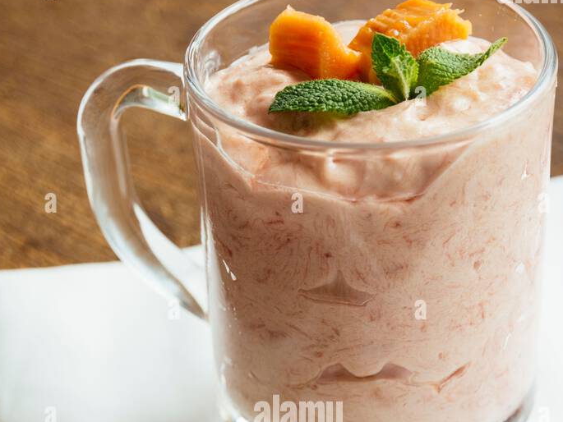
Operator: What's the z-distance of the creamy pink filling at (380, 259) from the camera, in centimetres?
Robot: I'd say 36.6 cm.
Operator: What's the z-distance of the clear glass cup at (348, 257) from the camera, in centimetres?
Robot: I'd say 36.6 cm.
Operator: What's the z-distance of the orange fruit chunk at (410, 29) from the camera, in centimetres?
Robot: I'd say 38.1 cm.
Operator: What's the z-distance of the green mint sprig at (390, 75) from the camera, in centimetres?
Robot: I'd say 36.9 cm.
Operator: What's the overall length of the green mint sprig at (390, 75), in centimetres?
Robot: I make the green mint sprig at (390, 75) about 4.9 cm.
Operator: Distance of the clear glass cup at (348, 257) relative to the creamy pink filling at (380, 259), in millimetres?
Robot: Just about 6 mm.
